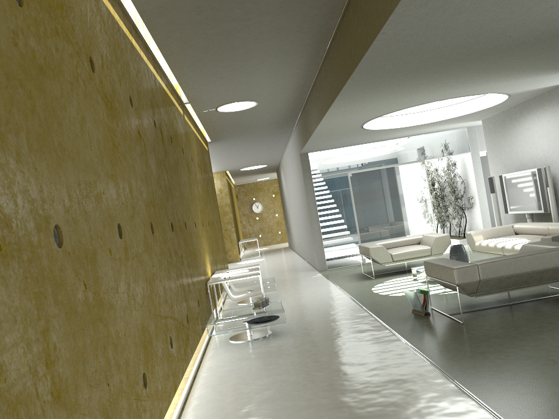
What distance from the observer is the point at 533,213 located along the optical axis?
969cm

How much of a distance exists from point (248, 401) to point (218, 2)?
132 inches

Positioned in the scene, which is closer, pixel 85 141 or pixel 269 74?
pixel 85 141

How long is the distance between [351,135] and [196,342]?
6219 millimetres

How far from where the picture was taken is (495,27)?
15.7 feet

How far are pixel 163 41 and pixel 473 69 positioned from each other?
11.6 feet

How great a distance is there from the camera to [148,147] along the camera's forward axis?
15.2 ft

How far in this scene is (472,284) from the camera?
5500 millimetres

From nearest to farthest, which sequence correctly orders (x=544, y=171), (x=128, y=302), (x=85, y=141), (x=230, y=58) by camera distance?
(x=85, y=141), (x=128, y=302), (x=230, y=58), (x=544, y=171)

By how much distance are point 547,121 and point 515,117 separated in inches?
41.0

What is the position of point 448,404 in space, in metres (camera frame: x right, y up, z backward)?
(1.10, -1.26, -3.49)

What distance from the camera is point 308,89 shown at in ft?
28.5

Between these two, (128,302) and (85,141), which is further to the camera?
(128,302)

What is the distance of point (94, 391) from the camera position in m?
2.31

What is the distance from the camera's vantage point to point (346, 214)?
40.5ft

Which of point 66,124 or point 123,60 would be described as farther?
point 123,60

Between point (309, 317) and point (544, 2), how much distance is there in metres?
4.49

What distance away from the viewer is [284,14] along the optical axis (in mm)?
5262

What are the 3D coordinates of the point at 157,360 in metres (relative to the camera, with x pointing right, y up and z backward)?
(-0.82, -1.02, -3.61)

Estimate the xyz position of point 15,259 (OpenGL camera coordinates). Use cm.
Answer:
(-87, -17, -178)

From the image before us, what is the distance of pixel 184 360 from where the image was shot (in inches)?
183

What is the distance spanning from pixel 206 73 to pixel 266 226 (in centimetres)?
2069

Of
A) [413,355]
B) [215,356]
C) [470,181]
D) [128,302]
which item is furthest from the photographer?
[470,181]
